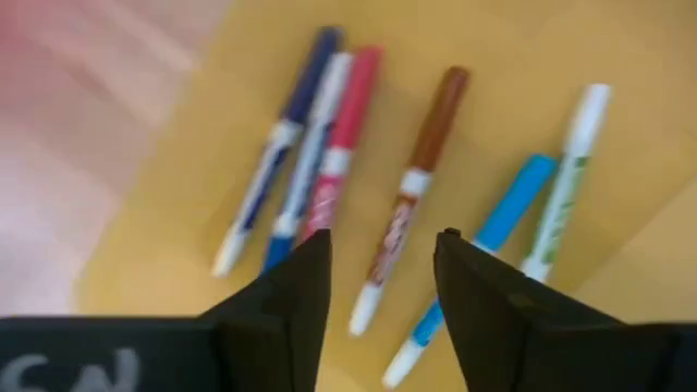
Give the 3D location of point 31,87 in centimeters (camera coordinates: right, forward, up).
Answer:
(-18.1, 19.7, 6.2)

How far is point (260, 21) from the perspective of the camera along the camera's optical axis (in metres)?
0.170

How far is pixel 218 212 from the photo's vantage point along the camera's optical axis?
0.635 ft

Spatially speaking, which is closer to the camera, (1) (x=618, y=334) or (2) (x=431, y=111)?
(1) (x=618, y=334)

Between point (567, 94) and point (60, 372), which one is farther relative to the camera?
point (567, 94)

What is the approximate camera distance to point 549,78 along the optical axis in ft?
0.537

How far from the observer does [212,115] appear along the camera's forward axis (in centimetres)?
18.3

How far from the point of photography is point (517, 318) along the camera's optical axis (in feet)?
0.203

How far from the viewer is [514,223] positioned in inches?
6.51

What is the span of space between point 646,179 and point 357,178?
13.8cm

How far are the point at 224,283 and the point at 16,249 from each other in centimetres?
14.3

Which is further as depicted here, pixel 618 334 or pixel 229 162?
pixel 229 162

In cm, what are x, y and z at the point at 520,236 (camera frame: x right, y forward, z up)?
(8.3, 17.3, -1.9)

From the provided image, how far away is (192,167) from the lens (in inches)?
7.50

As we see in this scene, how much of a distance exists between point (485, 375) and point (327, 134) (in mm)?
119

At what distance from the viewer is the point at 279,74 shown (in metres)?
0.174

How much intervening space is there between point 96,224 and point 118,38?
0.353 feet

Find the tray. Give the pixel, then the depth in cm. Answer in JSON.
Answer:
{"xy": [163, 240], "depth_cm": 20.4}
